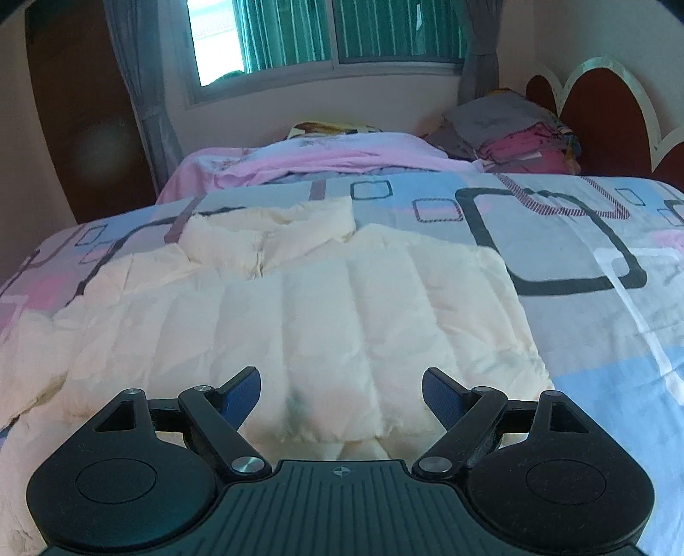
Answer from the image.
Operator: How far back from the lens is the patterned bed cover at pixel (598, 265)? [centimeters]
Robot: 30.9 centimeters
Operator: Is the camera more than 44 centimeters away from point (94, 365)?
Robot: No
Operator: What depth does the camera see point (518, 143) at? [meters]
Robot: 1.089 meters
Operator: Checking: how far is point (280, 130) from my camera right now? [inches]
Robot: 65.3 inches
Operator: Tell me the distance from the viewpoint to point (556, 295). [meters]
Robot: 0.285 meters
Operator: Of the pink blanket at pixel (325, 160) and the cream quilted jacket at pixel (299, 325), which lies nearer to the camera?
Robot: The cream quilted jacket
